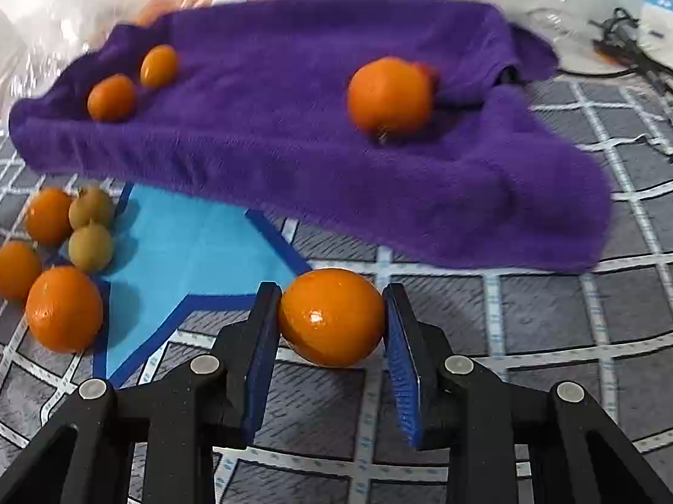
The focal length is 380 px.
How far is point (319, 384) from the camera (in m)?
0.117
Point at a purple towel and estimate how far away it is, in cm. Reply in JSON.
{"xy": [264, 95], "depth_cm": 24.2}
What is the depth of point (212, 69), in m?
0.285
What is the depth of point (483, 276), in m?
0.136
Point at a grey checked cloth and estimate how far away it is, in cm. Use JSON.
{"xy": [637, 326], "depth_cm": 10.3}
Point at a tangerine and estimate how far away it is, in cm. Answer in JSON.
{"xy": [332, 312], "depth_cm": 9.7}
